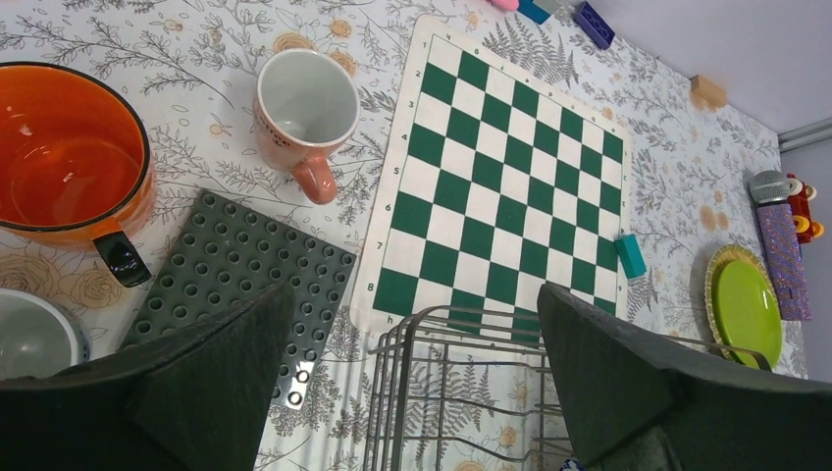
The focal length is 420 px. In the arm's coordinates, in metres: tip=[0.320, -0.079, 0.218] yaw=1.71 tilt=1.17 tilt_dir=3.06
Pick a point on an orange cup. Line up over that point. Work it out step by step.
Orange cup: pixel (64, 157)
Spot straight below the gripper: (292, 321)
Gap right in the picture ≈ -0.157 m
Gap up in the picture ≈ 0.102 m
Picture right, in the arm's axes = (cos(yaw), sin(yaw)) = (cos(1.71), sin(1.71)) = (-0.139, 0.990)
Picture up, in the arm's axes = (-sin(yaw), cos(yaw)) = (-0.990, -0.139)
Move = gap right × picture right + gap up × picture up = -0.157 × (-0.139, 0.990) + 0.102 × (-0.990, -0.139) = (-0.079, -0.170) m
New position = tip + move = (0.320, -0.079) + (-0.079, -0.170) = (0.241, -0.249) m
Length of the move = √((-0.079)² + (-0.170)²) = 0.187 m
Lined up already (within 0.02 m)? 0.187 ≥ 0.02, so no
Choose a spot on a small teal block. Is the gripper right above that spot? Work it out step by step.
Small teal block: pixel (631, 256)
Spot straight below the gripper: (292, 321)
Gap right in the picture ≈ 0.389 m
Gap up in the picture ≈ 0.085 m
Picture right, in the arm's axes = (cos(yaw), sin(yaw)) = (cos(1.71), sin(1.71)) = (-0.139, 0.990)
Picture up, in the arm's axes = (-sin(yaw), cos(yaw)) = (-0.990, -0.139)
Move = gap right × picture right + gap up × picture up = 0.389 × (-0.139, 0.990) + 0.085 × (-0.990, -0.139) = (-0.138, 0.373) m
New position = tip + move = (0.320, -0.079) + (-0.138, 0.373) = (0.182, 0.294) m
Length of the move = √((-0.138)² + 0.373²) = 0.398 m
Lined up (within 0.02 m)? 0.398 ≥ 0.02, so no
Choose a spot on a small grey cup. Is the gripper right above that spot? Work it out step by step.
Small grey cup: pixel (28, 339)
Spot straight below the gripper: (292, 321)
Gap right in the picture ≈ -0.157 m
Gap up in the picture ≈ -0.014 m
Picture right, in the arm's axes = (cos(yaw), sin(yaw)) = (cos(1.71), sin(1.71)) = (-0.139, 0.990)
Picture up, in the arm's axes = (-sin(yaw), cos(yaw)) = (-0.990, -0.139)
Move = gap right × picture right + gap up × picture up = -0.157 × (-0.139, 0.990) + (-0.014) × (-0.990, -0.139) = (0.036, -0.153) m
New position = tip + move = (0.320, -0.079) + (0.036, -0.153) = (0.356, -0.232) m
Length of the move = √(0.036² + (-0.153)²) = 0.157 m
Lined up (within 0.02 m)? 0.157 ≥ 0.02, so no
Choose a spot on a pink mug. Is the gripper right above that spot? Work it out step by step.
Pink mug: pixel (306, 103)
Spot straight below the gripper: (292, 321)
Gap right in the picture ≈ -0.008 m, ignoring height (the point only appears right of the landing spot because of the viewpoint)
Gap up in the picture ≈ 0.166 m
Picture right, in the arm's axes = (cos(yaw), sin(yaw)) = (cos(1.71), sin(1.71)) = (-0.139, 0.990)
Picture up, in the arm's axes = (-sin(yaw), cos(yaw)) = (-0.990, -0.139)
Move = gap right × picture right + gap up × picture up = -0.008 × (-0.139, 0.990) + 0.166 × (-0.990, -0.139) = (-0.163, -0.031) m
New position = tip + move = (0.320, -0.079) + (-0.163, -0.031) = (0.157, -0.110) m
Length of the move = √((-0.163)² + (-0.031)²) = 0.166 m
Lined up (within 0.02 m)? 0.166 ≥ 0.02, so no
